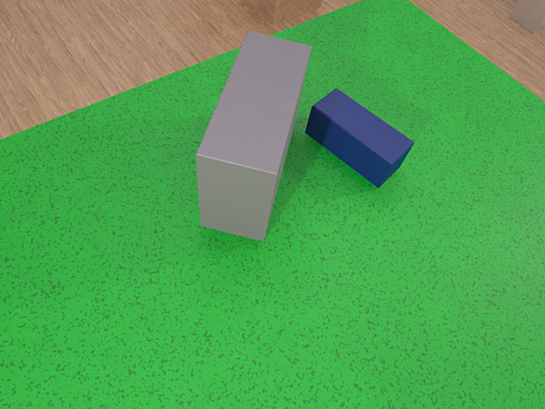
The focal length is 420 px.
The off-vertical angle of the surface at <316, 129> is 0°.
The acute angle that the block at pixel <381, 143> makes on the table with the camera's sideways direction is 43°.
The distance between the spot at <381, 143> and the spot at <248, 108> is 0.156 m.
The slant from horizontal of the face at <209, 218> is 90°.
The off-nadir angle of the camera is 33°.
